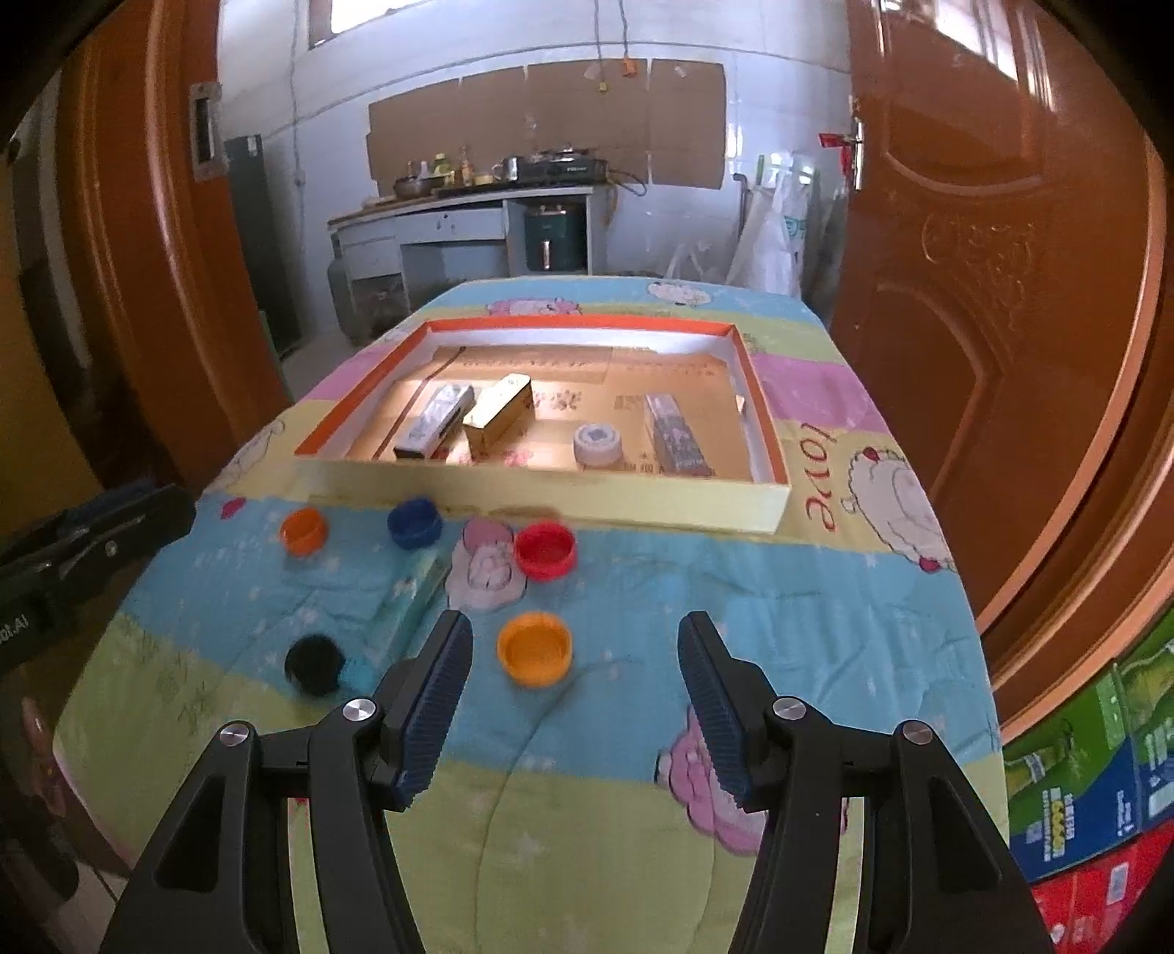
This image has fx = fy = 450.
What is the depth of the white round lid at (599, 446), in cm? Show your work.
Real size ≈ 2.9 cm
Edges: (574, 446), (621, 446)
Size in the image = 621 - 574 = 47 px
Depth = focal length * real size / size in the image = 450 * 2.9 / 47 = 27.8 cm
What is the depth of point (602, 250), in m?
1.668
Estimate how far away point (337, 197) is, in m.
1.892
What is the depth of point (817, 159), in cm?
139.3
